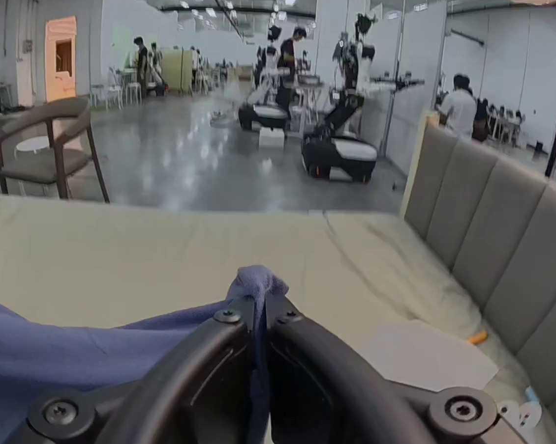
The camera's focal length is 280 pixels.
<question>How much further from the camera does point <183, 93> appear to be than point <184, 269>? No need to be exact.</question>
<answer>How much farther point <183, 93> is than point <184, 269> from the camera: 5.9 m.</answer>
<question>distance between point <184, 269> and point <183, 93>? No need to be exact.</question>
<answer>Measured point to point, point <184, 269> and point <183, 93> are 7.2 m apart.</answer>
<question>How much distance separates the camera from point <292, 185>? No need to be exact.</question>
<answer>The image puts point <292, 185> at a depth of 2.4 m.</answer>
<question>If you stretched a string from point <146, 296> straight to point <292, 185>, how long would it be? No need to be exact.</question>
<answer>Going straight from point <146, 296> to point <292, 185> covers 1.9 m.</answer>
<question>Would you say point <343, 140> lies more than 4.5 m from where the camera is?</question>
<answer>No.</answer>
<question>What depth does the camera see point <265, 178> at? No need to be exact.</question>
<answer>The camera sees point <265, 178> at a depth of 2.5 m.</answer>
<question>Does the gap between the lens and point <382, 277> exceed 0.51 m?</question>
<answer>Yes.</answer>
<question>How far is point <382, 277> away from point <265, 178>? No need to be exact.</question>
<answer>A straight line from point <382, 277> to point <265, 178> would be 1.9 m long.</answer>
